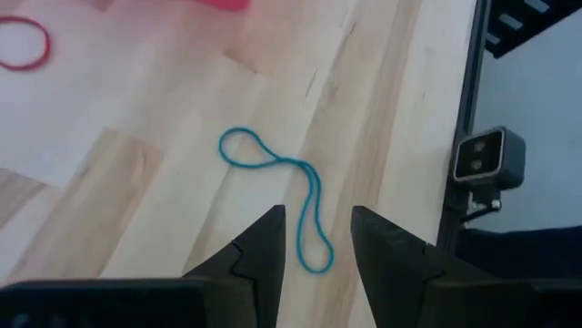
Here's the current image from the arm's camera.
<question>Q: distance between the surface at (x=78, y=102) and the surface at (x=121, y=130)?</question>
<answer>3.3 cm.</answer>
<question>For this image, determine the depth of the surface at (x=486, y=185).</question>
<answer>23.5 cm.</answer>
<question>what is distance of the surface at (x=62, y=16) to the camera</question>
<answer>20.5 cm.</answer>
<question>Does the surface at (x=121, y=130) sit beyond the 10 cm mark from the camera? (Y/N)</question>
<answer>Y.</answer>
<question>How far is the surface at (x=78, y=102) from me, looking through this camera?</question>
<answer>19.6 cm.</answer>
